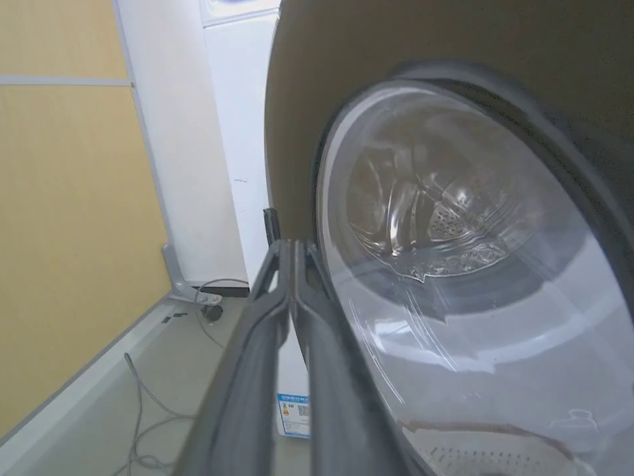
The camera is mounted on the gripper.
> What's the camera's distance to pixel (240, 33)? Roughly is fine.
Approximately 15 in.
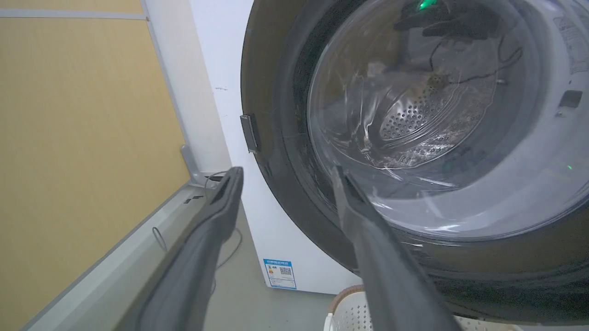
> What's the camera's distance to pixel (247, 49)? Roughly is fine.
Approximately 11 in.
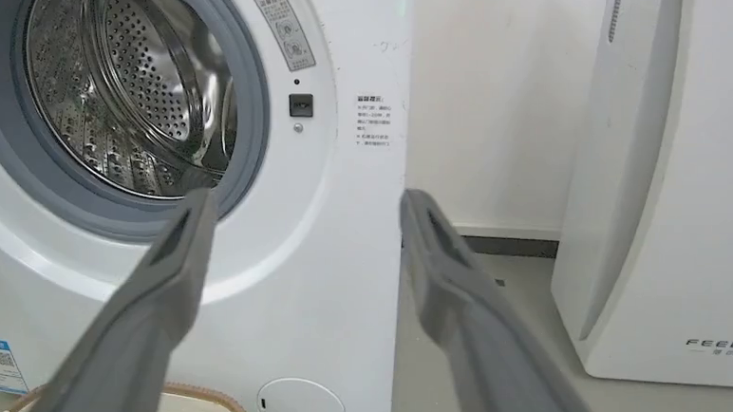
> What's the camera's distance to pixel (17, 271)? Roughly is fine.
Approximately 20 in.
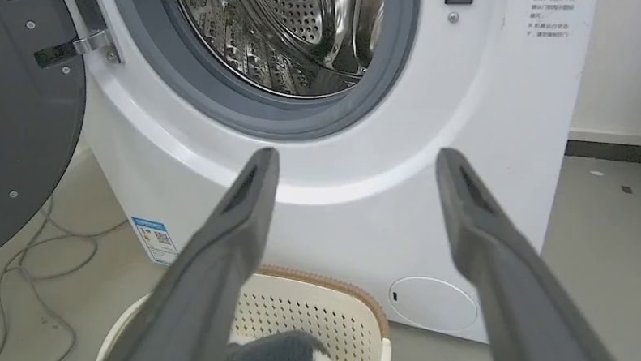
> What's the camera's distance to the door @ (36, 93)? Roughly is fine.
Approximately 17 in.
